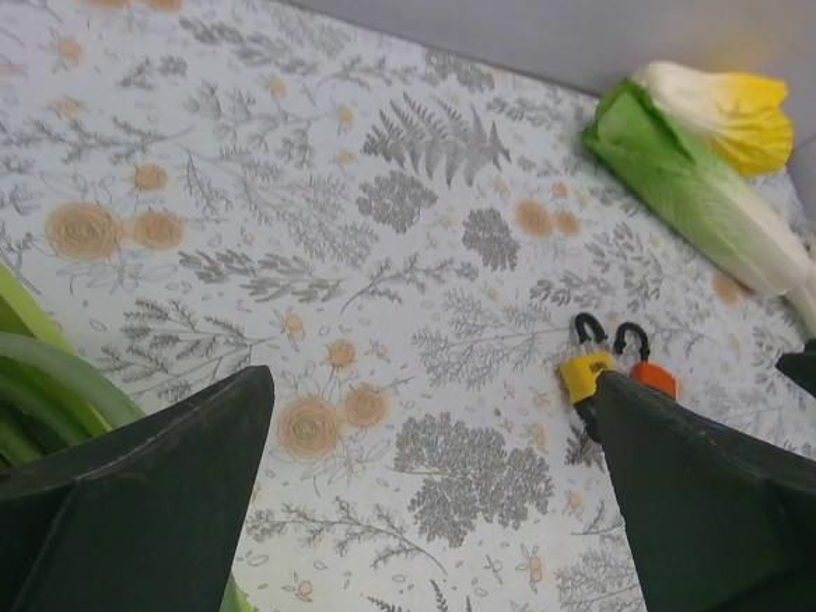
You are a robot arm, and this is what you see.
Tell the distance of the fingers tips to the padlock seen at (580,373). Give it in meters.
I'd put it at 0.314 m.
